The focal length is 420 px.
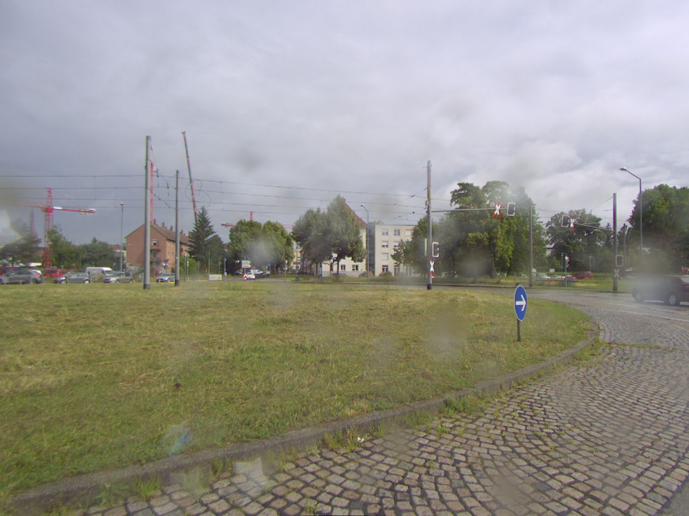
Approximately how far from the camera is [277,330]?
7.75m

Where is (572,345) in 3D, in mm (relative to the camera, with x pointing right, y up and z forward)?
(3778, -1396, 7030)

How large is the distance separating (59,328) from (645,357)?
992 centimetres

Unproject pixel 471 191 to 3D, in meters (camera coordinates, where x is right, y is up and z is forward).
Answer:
(18.56, 9.29, 61.98)

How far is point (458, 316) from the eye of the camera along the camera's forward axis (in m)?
10.1

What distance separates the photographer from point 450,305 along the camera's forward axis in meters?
12.7

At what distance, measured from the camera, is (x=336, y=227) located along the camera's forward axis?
58390mm

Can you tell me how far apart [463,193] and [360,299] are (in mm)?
47500

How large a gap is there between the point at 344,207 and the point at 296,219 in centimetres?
1371

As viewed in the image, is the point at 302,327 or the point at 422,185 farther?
the point at 422,185

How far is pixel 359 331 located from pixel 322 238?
54308mm

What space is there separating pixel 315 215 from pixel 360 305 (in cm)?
6154

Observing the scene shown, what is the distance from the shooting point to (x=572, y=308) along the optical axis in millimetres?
12739

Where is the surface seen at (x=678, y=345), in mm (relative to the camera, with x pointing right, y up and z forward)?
(5799, -1456, 7373)

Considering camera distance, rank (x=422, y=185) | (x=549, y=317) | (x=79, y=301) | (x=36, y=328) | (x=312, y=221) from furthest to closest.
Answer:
(x=312, y=221), (x=422, y=185), (x=79, y=301), (x=549, y=317), (x=36, y=328)

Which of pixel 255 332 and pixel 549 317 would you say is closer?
pixel 255 332

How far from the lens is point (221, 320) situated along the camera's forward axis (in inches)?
352

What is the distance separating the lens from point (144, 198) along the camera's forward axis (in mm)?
24167

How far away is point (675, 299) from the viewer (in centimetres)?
2000

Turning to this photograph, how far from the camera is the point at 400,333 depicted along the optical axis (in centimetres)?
755

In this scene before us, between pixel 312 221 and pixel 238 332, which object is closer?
pixel 238 332

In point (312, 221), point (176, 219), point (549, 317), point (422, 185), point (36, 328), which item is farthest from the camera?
point (312, 221)

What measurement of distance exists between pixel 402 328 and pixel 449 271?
2504 inches
